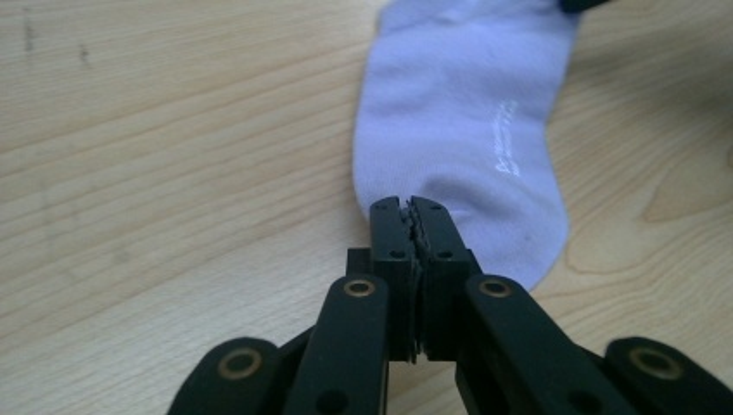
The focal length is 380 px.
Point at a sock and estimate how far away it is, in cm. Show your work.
Pixel: (467, 64)
Edges: (354, 135), (544, 144)
Apparent span = √((544 − 354)² + (144 − 135)²) = 190 px
Actual span ≈ 8.2 cm
Depth = focal length × actual span ÷ apparent span = 380 × 8.2 ÷ 190 = 16.4 cm
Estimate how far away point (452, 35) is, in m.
0.170
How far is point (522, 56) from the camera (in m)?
0.169
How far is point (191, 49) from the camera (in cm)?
17.2
